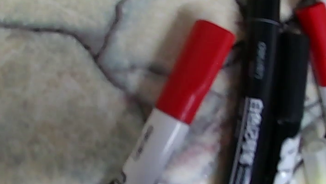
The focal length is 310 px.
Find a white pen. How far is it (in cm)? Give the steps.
Pixel: (140, 171)
Edges: (127, 159), (159, 177)
Size in the image = √((159 - 127)² + (177 - 159)²) = 37 px
Actual size ≈ 1.4 cm
Depth = focal length · actual size / size in the image = 310 · 1.4 / 37 = 11.7 cm
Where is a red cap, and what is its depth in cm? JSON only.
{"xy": [198, 70], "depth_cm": 10.9}
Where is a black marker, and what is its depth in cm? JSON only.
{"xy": [256, 84], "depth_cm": 11.4}
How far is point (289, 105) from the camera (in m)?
0.12
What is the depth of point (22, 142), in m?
0.12
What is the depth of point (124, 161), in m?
0.12
